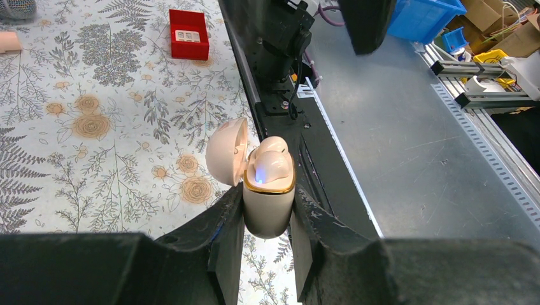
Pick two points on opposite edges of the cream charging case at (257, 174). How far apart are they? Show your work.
True span ≈ 5.2 cm
Edges: (223, 123), (288, 220)
Span in the image = √((288 - 223)² + (220 - 123)²) = 117 px
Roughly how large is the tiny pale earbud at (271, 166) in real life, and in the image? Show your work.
True span ≈ 1.4 cm
Edges: (255, 168), (288, 165)
Span in the image = √((288 - 255)² + (168 - 165)²) = 33 px
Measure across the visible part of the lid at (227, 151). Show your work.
True span ≈ 1.7 cm
Edges: (206, 150), (246, 152)
Span in the image = √((246 - 206)² + (152 - 150)²) = 40 px
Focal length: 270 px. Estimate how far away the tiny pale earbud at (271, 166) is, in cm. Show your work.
Distance from the camera = focal length × true span / span in the image = 270 × 1.4 / 33 = 11.5 cm
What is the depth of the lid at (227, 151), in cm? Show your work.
Distance from the camera = focal length × true span / span in the image = 270 × 1.7 / 40 = 11.5 cm
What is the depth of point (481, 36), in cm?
275.7
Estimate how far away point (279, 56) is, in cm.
45.7
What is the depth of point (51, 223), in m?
0.302
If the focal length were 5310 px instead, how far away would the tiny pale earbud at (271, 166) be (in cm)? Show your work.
Distance from the camera = focal length × true span / span in the image = 5310 × 1.4 / 33 = 225.3 cm
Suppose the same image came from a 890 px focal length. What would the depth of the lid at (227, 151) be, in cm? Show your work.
Distance from the camera = focal length × true span / span in the image = 890 × 1.7 / 40 = 37.8 cm
